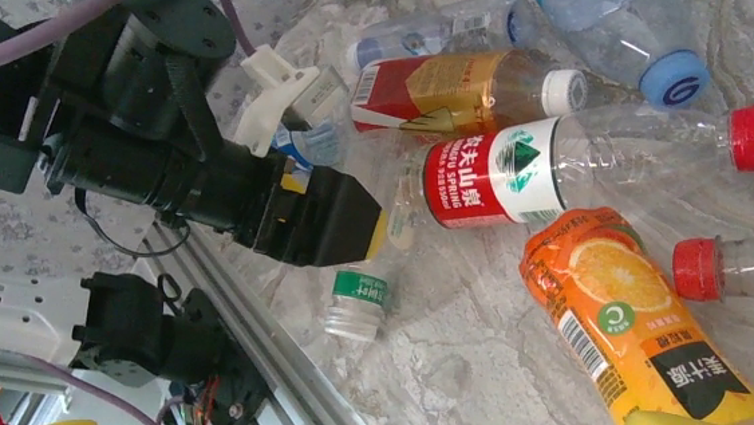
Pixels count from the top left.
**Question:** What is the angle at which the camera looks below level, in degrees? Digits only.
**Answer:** 42

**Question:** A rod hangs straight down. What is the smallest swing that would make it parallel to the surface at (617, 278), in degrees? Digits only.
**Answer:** 68

